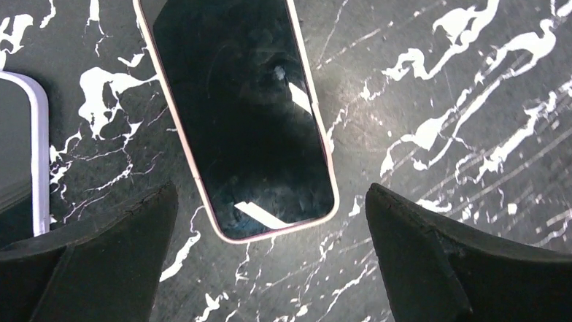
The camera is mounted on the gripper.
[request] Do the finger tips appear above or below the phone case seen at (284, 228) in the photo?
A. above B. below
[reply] A
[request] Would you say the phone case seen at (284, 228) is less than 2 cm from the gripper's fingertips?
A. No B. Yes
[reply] A
